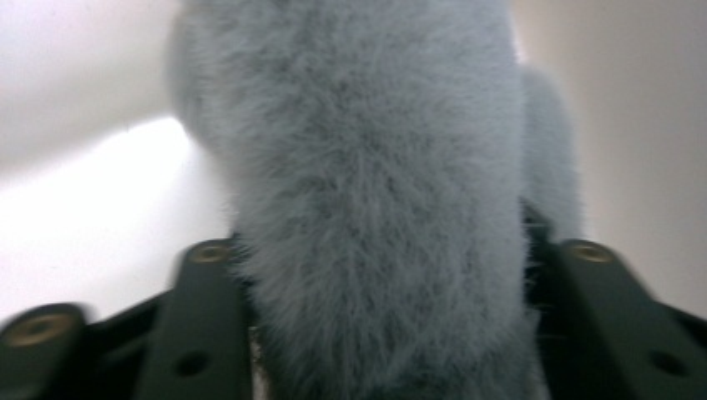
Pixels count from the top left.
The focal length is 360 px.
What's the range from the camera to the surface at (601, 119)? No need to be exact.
6 in.
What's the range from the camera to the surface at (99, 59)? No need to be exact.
5 in.
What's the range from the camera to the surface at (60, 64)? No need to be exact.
5 in.
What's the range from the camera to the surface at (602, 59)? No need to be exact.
6 in.
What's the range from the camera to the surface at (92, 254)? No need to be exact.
4 in.
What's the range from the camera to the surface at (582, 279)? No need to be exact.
3 in.
